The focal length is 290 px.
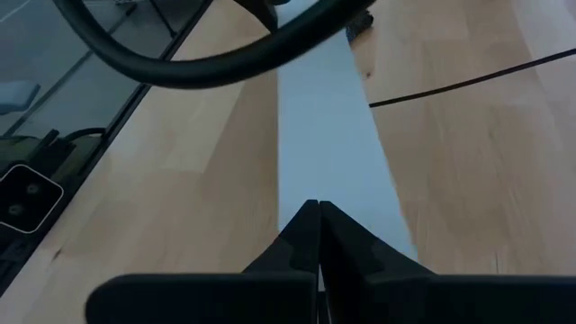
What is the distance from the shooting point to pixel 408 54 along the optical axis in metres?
0.282

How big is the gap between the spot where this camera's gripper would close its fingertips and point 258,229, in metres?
0.105

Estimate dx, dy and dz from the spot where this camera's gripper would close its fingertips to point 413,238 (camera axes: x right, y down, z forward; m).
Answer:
(0.066, 0.028, 0.072)

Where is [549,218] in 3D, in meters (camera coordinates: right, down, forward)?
(0.155, 0.033, 0.173)

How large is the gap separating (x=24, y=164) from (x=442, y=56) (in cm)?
36.4

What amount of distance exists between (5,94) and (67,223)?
67.1cm

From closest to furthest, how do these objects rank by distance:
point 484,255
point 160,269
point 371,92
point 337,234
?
point 337,234 → point 484,255 → point 160,269 → point 371,92

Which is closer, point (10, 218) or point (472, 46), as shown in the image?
point (10, 218)

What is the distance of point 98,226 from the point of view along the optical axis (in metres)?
0.232

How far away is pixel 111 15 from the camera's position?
216.2cm

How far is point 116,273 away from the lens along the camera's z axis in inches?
8.06

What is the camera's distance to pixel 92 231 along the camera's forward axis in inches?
9.06

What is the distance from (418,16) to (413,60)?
0.253 feet

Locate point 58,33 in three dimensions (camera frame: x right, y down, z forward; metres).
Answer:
(-1.759, -0.980, 2.181)

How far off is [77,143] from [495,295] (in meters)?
0.330

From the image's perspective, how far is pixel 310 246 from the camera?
0.230 ft

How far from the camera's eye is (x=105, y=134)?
301mm

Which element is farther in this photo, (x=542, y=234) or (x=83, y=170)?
(x=83, y=170)

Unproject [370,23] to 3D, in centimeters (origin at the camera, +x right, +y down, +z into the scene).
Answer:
(8.7, -15.4, 32.1)

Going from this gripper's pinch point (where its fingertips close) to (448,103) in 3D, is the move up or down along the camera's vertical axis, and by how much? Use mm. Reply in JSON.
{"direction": "up", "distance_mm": 68}

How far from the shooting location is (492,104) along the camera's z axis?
229mm

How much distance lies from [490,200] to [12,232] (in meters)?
0.339

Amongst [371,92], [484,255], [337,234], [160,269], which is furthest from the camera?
[371,92]

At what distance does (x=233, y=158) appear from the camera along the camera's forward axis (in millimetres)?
247

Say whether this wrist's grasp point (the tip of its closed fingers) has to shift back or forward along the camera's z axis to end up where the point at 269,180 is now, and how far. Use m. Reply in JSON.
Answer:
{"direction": "forward", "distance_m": 0.118}

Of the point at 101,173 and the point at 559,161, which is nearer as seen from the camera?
the point at 559,161

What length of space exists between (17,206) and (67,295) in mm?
79
